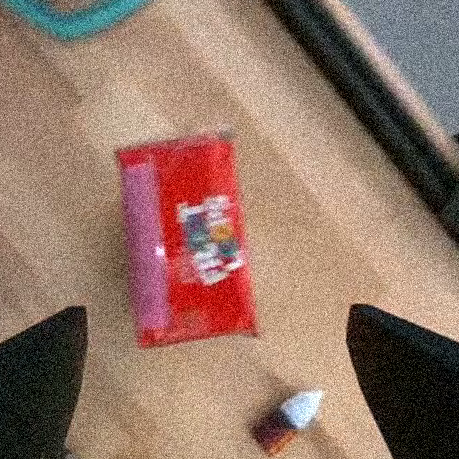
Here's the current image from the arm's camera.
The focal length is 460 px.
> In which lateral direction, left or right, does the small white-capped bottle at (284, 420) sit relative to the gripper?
right
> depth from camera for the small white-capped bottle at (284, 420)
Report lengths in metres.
0.266
